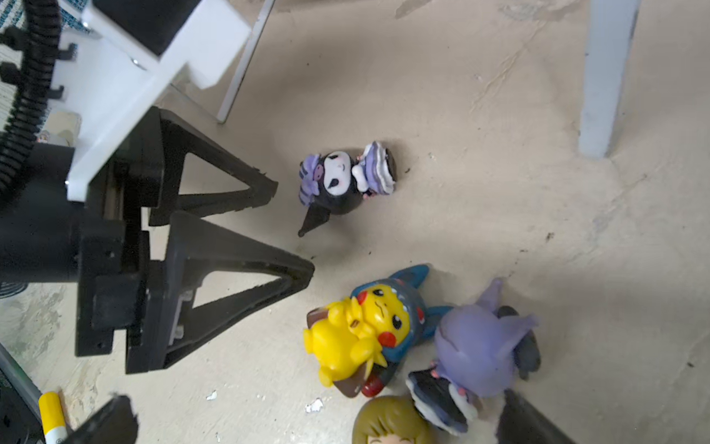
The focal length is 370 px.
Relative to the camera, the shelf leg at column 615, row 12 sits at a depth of 11.5 cm.
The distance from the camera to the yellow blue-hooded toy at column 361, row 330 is 17.6 cm.
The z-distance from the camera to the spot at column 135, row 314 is 14.1 cm.
